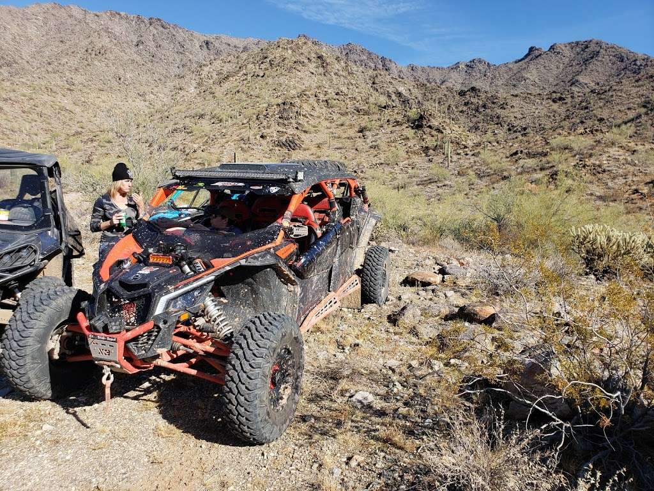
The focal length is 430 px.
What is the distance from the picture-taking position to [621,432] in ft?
9.87

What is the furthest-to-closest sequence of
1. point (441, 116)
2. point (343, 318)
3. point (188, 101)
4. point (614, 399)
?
point (188, 101), point (441, 116), point (343, 318), point (614, 399)

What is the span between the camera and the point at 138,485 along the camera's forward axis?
285 centimetres

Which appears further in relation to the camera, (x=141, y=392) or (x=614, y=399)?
(x=141, y=392)

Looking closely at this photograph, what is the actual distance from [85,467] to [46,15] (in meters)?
100

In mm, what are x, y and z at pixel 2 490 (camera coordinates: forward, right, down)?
(2729, -2046, 1543)

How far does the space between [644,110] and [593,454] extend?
35.8m

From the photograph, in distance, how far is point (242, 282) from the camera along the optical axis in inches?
152

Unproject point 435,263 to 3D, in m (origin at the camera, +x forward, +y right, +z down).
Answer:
(8.52, 2.14, 0.36)

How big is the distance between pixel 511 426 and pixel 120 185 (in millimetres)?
4742

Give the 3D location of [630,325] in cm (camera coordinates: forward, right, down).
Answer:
(333, 233, 61)

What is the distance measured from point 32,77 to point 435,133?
49976 mm

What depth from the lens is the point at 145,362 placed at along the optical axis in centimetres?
305

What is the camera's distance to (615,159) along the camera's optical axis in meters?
20.8

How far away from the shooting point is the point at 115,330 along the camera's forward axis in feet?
9.60

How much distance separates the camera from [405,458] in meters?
3.08

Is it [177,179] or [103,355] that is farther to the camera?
[177,179]

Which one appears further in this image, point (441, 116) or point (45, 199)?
point (441, 116)

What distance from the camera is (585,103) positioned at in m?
40.8

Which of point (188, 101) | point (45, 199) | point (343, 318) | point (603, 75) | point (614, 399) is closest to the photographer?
point (614, 399)

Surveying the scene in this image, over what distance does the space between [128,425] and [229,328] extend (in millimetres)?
1124

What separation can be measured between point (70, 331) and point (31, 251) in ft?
4.13

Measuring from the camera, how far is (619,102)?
36875mm
